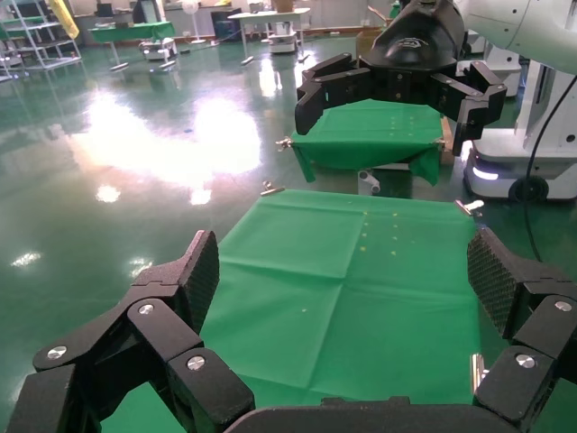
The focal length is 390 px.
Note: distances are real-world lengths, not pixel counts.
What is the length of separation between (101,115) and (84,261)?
2535 mm

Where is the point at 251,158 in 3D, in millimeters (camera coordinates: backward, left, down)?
(-3162, 284, -462)

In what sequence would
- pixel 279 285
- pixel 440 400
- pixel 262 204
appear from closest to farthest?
pixel 440 400 → pixel 279 285 → pixel 262 204

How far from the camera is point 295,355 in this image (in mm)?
670

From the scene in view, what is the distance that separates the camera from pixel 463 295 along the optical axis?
762 mm

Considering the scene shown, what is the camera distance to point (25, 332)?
1.780 metres

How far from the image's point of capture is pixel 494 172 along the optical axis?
204.2 cm

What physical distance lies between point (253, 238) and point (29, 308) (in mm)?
1500

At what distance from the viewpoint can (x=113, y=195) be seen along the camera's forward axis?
9.134ft

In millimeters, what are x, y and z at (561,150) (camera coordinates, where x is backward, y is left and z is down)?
(-1855, -1363, -332)

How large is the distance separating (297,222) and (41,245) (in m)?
1.937

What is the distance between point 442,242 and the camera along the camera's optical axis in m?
0.911

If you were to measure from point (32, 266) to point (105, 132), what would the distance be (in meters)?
1.981

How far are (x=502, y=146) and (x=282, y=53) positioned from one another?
513.1 centimetres

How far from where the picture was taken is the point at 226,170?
3019 mm

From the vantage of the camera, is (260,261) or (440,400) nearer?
(440,400)

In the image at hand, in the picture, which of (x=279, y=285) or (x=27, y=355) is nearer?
(x=279, y=285)

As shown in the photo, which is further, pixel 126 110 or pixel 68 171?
pixel 126 110

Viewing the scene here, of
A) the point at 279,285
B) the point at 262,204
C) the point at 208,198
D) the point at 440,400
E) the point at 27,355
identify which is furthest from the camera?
the point at 208,198

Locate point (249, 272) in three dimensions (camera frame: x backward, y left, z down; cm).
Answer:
(-86.2, 8.4, 12.3)

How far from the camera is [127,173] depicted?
9.969 feet

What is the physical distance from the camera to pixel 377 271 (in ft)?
2.760

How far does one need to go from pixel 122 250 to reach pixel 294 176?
1251mm
